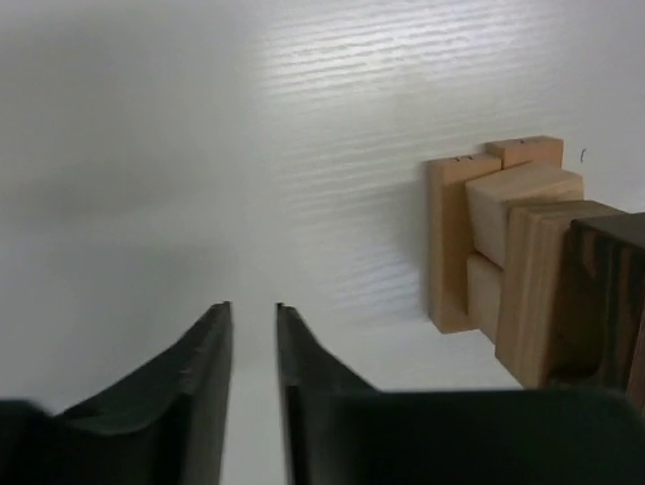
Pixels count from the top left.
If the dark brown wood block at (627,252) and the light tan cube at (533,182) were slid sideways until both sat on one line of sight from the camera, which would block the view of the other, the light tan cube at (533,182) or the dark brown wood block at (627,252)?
The dark brown wood block.

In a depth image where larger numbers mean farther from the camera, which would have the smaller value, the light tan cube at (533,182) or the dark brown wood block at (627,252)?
The dark brown wood block.

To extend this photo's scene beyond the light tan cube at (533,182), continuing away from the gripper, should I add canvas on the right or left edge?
Right.

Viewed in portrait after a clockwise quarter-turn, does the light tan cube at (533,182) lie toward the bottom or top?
Bottom.

